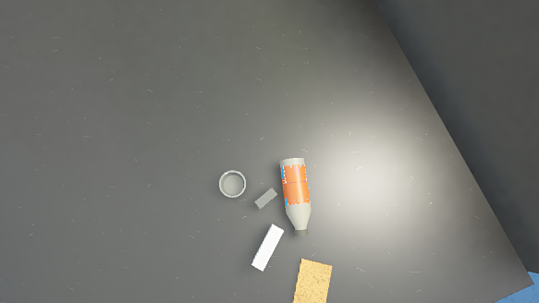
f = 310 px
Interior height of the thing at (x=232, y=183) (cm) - 2.6 cm
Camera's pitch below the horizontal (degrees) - 79 degrees
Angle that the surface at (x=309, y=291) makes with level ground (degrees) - 0 degrees
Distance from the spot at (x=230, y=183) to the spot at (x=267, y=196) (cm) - 9.8 cm
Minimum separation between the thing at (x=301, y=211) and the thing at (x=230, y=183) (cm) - 8.3 cm
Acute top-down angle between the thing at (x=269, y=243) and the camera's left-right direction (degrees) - 62 degrees
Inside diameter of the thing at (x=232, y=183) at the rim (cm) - 5.5 cm
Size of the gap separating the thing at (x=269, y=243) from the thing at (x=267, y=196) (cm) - 4.4 cm
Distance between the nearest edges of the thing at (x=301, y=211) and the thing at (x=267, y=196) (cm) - 1.4 cm
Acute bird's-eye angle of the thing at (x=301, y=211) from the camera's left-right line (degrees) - 83 degrees
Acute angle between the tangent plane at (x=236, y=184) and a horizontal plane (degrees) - 0 degrees
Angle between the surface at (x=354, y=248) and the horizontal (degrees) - 0 degrees
